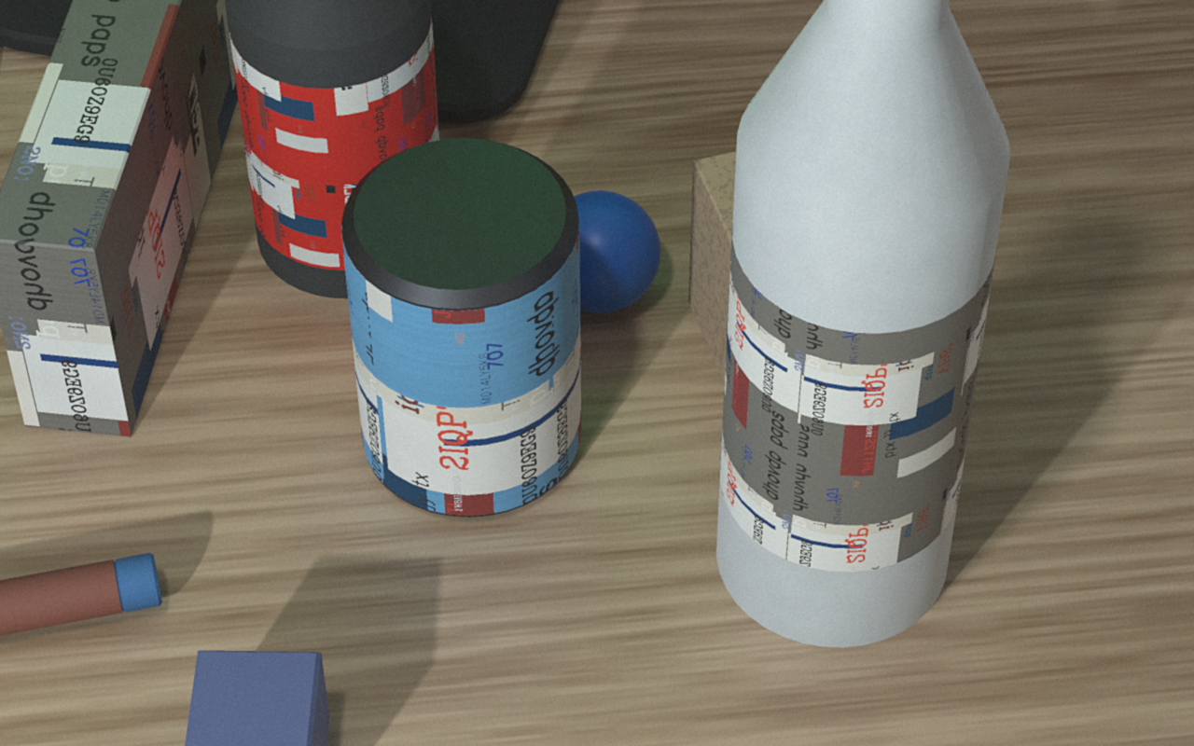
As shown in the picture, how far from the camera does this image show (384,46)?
0.915 m

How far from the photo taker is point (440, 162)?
0.885 m

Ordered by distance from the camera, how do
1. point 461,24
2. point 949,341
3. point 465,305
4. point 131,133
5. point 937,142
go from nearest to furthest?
1. point 937,142
2. point 949,341
3. point 465,305
4. point 131,133
5. point 461,24

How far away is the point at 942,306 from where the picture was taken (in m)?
0.783

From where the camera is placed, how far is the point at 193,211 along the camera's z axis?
1.010m

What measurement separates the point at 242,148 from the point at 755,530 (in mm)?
285

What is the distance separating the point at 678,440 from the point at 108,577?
7.78 inches

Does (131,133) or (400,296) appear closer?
(400,296)

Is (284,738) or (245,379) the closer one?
(284,738)

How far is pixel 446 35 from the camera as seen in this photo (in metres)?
1.070

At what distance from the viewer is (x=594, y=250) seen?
3.151 ft

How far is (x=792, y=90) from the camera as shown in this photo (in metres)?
0.755

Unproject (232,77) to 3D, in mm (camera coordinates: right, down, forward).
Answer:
(-137, -111, 1051)

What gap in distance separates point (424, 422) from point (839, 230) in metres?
0.190

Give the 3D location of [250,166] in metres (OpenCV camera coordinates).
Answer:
(-0.120, -0.072, 0.975)

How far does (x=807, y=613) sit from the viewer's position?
88.5 centimetres

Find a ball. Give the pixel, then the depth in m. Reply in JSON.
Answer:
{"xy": [615, 251], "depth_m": 0.961}

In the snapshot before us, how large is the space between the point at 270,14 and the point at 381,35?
0.036 metres
